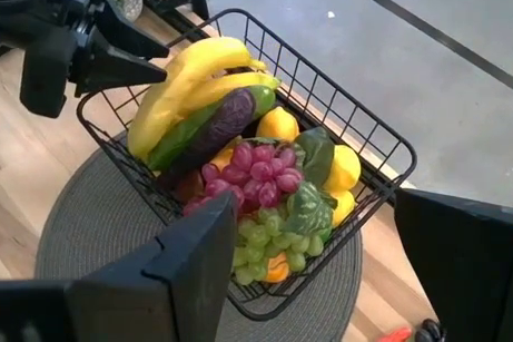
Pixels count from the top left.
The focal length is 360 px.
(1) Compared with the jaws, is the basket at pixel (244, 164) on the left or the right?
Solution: left
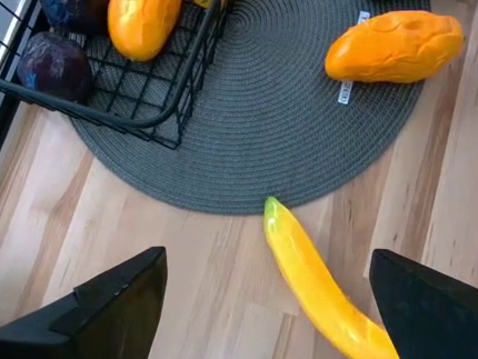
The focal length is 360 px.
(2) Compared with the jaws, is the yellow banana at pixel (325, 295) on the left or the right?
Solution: right
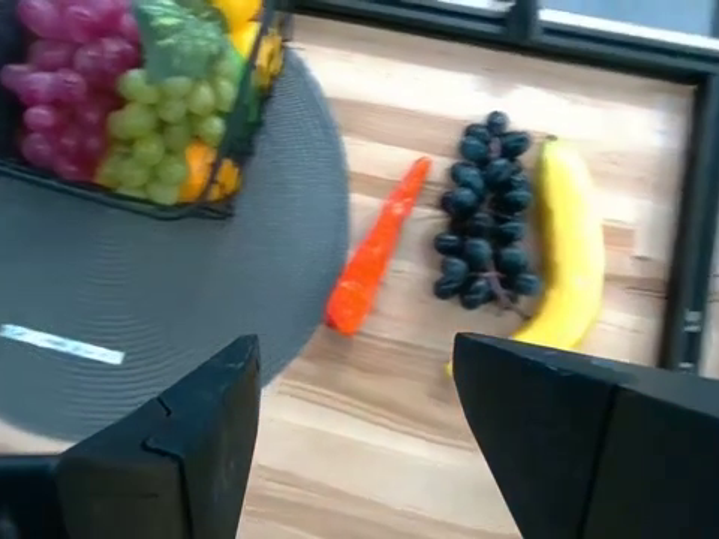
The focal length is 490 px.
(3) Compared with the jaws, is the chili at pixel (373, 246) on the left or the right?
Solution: right
